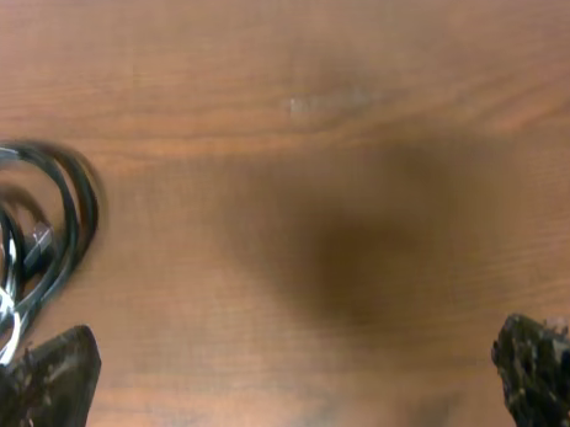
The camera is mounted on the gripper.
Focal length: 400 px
Q1. What depth would a depth sensor at the camera report for pixel (67, 54)?
A1. 364 mm, roughly.

Q2. Of the two, pixel (473, 113) and pixel (234, 23), which one is farther back?
A2. It's pixel (234, 23).

Q3. What's the camera depth reading for pixel (259, 297)?
A3. Approximately 269 mm.

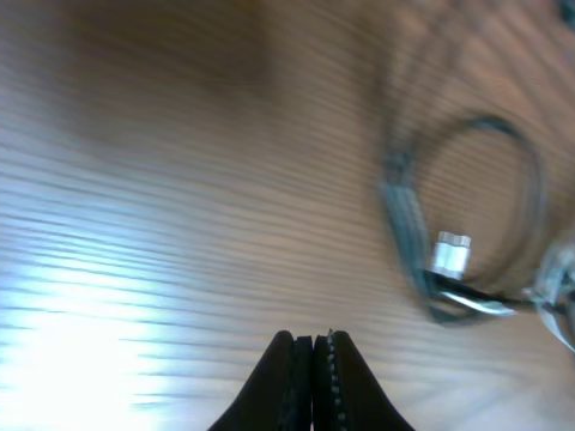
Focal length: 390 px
Q4. What depth would a depth sensor at the camera report for pixel (89, 346)?
A4. 154 mm, roughly.

Q5. Of the two, pixel (300, 139) and pixel (549, 139), which one is farther back?
A5. It's pixel (549, 139).

Q6. What's the camera depth reading for pixel (65, 319)?
A6. Approximately 147 mm.

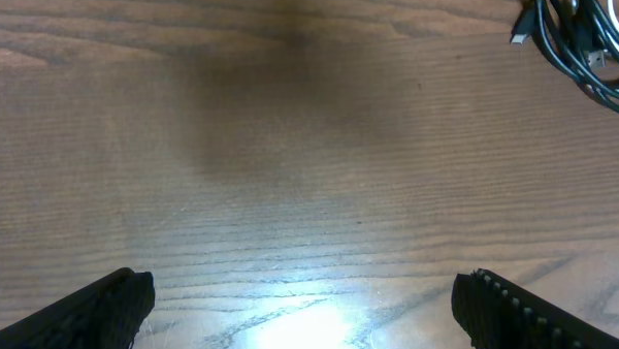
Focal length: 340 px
Q7. What depth would a depth sensor at the camera report for pixel (57, 282)?
A7. 217 mm, roughly.

Q8. Of the two, pixel (523, 309) and pixel (430, 171), which one is farther back?
A8. It's pixel (430, 171).

Q9. What's the camera depth reading for pixel (412, 46)?
A9. Approximately 247 mm.

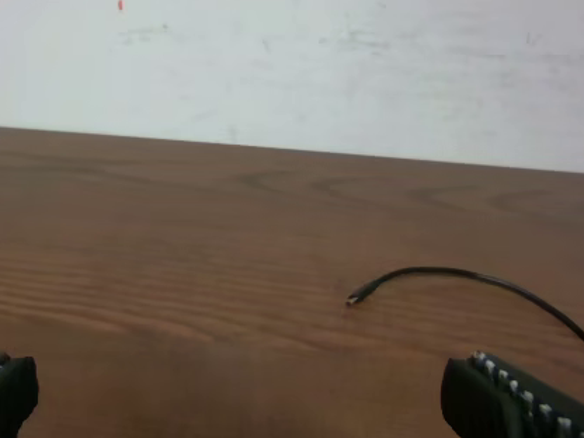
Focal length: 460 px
Q10. What depth would a depth sensor at the camera report for pixel (440, 194)?
A10. 549 mm, roughly.

Q11. Of the two, pixel (188, 0) and pixel (183, 294), which one is farther back?
A11. It's pixel (188, 0).

Q12. What's the camera depth reading for pixel (316, 305)?
A12. Approximately 359 mm.

